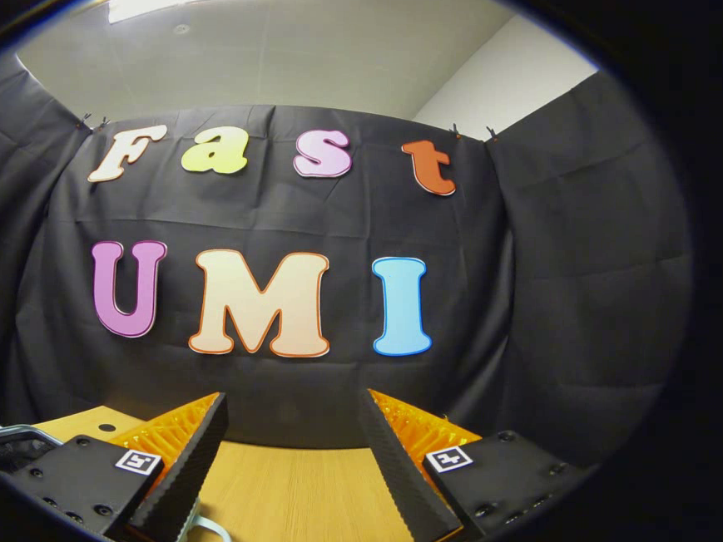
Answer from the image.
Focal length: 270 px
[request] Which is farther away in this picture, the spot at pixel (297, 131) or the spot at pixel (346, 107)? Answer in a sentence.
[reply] Of the spot at pixel (297, 131) and the spot at pixel (346, 107), the one sitting further away is the spot at pixel (346, 107).
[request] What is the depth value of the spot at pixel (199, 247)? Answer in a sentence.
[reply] From the viewpoint of this photo, the spot at pixel (199, 247) is 24.3 inches away.
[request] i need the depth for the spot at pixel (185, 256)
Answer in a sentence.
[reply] The spot at pixel (185, 256) has a depth from the camera of 23.5 inches.
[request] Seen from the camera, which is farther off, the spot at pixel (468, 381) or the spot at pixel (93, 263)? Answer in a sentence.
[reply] Measured from the camera, the farther of the spot at pixel (468, 381) and the spot at pixel (93, 263) is the spot at pixel (468, 381).
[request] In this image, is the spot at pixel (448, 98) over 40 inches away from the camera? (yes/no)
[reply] Yes.
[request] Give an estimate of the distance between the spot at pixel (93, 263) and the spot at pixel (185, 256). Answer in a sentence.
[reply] A string stretched from the spot at pixel (93, 263) to the spot at pixel (185, 256) would measure 13.6 inches.
